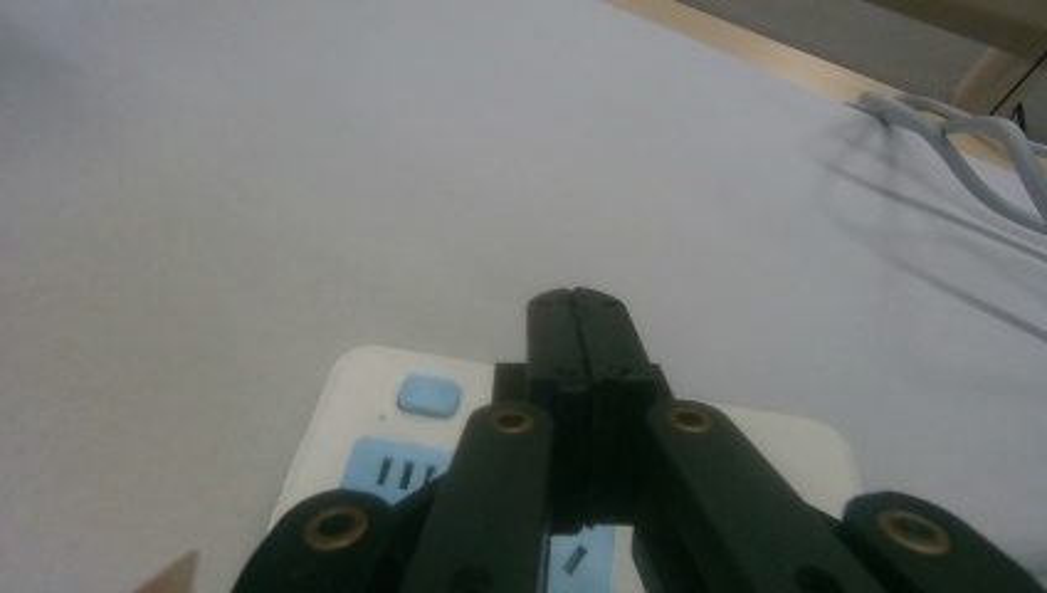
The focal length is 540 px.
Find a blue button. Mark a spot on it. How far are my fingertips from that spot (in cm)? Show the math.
Where the fingertips would meet: at (565, 327), depth ≈ 11.2 cm
Blue button: at (430, 394), depth ≈ 16.2 cm
Ahead = object depth − fingertip depth = 16.2 − 11.2 = 5.0 cm
Right of the fingertips ≈ -3.6 cm
Down from the fingertips ≈ 2.3 cm
Distance = √(ahead² + right² + down²) = √(5.0² + (-3.6)² + 2.3²) = 6.6 cm
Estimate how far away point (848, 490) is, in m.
0.161
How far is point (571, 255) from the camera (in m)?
0.246
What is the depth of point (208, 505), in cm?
16.6
